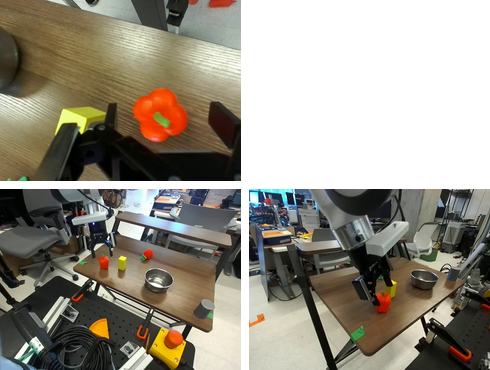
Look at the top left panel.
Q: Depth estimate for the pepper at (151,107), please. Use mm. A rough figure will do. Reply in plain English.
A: The pepper at (151,107) sits about 190 mm away.
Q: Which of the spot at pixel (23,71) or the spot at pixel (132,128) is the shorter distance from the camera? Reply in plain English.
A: The spot at pixel (132,128) is the nearer one.
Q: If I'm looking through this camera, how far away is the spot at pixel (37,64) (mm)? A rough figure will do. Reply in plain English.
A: 287 mm, roughly.
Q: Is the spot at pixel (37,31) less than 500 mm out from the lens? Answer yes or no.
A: yes
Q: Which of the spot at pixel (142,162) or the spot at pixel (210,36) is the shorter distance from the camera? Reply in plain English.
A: Going with the spot at pixel (142,162).
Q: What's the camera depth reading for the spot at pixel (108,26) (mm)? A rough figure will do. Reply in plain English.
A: The depth is 257 mm.
